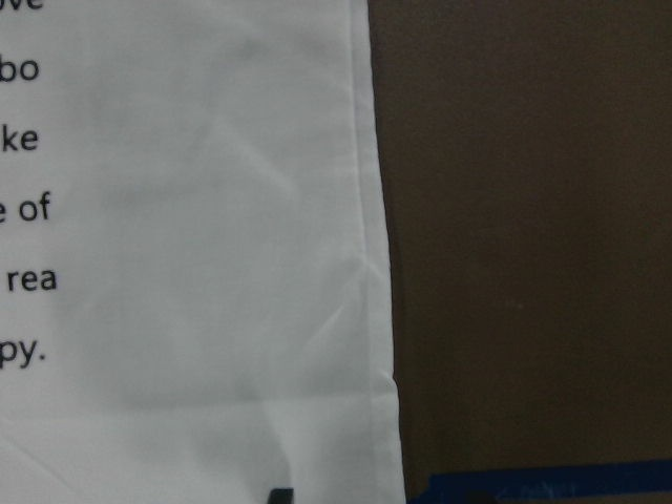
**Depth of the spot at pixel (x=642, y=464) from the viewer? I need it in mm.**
Looks like 150 millimeters.

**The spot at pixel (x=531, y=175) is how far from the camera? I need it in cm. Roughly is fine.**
Roughly 15 centimeters.

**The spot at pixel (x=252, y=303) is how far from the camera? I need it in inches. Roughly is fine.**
Estimated at 6 inches.

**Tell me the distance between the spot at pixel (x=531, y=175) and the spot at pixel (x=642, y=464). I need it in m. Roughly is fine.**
Best guess: 0.10 meters.

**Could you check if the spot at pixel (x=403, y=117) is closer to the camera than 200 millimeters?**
yes

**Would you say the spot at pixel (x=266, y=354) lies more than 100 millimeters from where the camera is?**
yes

